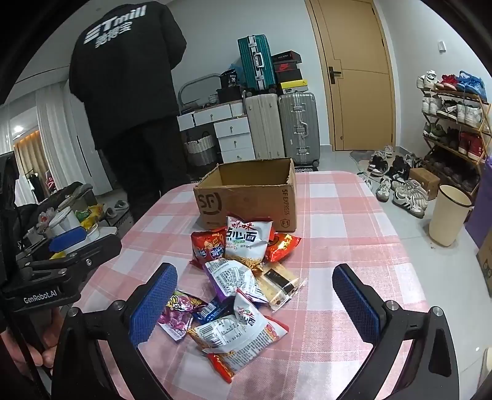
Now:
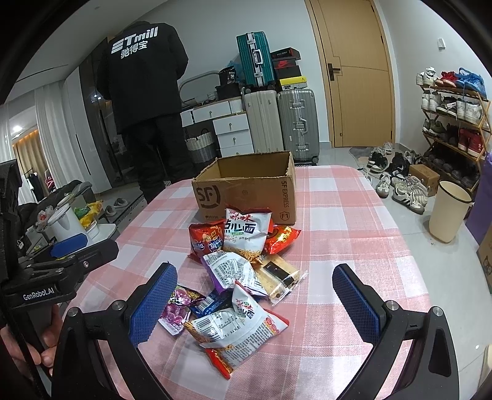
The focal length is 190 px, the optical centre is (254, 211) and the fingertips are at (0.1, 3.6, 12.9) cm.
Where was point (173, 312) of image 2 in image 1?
[176, 318]
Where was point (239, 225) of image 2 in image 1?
[241, 233]
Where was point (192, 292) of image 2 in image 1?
[194, 299]
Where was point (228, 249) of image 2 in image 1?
[230, 256]
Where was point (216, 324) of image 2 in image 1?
[218, 331]
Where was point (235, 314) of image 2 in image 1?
[236, 321]
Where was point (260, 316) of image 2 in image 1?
[261, 323]
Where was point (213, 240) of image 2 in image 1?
[214, 248]
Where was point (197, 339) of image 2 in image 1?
[200, 344]
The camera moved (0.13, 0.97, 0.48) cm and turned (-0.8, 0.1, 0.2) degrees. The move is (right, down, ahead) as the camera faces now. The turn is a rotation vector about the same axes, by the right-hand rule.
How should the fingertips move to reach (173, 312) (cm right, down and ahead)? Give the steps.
In image 1: (176, 318)
Lens distortion: too large to triangulate
Depth: about 24.0 cm
Right of the camera: about -12.4 cm
Down from the camera: about 15.4 cm
Offset = (right, down, depth) - fingertips = (-12.4, 15.4, 24.0) - (0.1, 3.6, 12.9) = (-12.5, 11.8, 11.1) cm
Between the fingers? no
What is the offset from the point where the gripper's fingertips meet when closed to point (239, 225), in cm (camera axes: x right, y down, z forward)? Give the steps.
In image 1: (241, 233)
Lens distortion: small
Corrected for the turn = (241, 233) rotated by (0.8, -0.1, -0.2) degrees = (241, 230)
Disparity in y = 230 - 225 = 5 px, too small to triangulate
Depth: about 31.0 cm
Right of the camera = (x - centre x) * depth / focal length = (239 - 254) * 31.0 / 190 = -2.4 cm
Down from the camera = (y - centre y) * depth / focal length = (225 - 211) * 31.0 / 190 = 2.3 cm
Offset = (right, down, depth) - fingertips = (-2.4, 2.3, 31.0) - (0.1, 3.6, 12.9) = (-2.5, -1.3, 18.1) cm
Between the fingers? no
